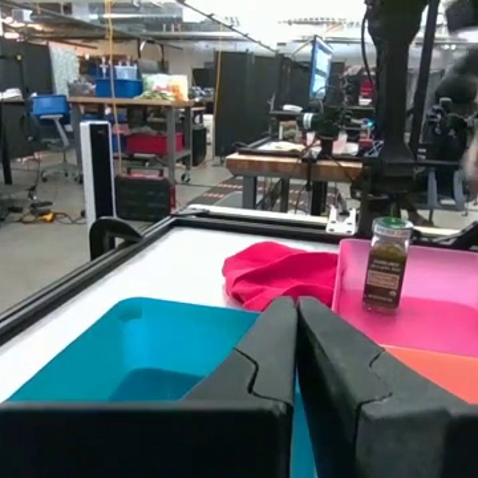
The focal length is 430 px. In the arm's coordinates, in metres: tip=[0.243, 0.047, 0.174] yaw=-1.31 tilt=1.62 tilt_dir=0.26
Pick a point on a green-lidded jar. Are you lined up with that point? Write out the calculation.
Green-lidded jar: at (387, 266)
Spot straight below the gripper: below the picture
Error right in the picture ≈ 0.139 m
Error up in the picture ≈ 0.366 m
Picture right, in the arm's axes = (cos(yaw), sin(yaw)) = (cos(-1.31), sin(-1.31)) = (0.258, -0.966)
Picture up, in the arm's axes = (-sin(yaw), cos(yaw)) = (0.966, 0.258)
Move = error right × picture right + error up × picture up = 0.139 × (0.258, -0.966) + 0.366 × (0.966, 0.258) = (0.389, -0.040) m
New position = tip + move = (0.243, 0.047) + (0.389, -0.040) = (0.632, 0.007) m
Length of the move = √(0.389² + (-0.040)²) = 0.391 m
Lined up (within 0.02 m)? 0.391 ≥ 0.02, so no
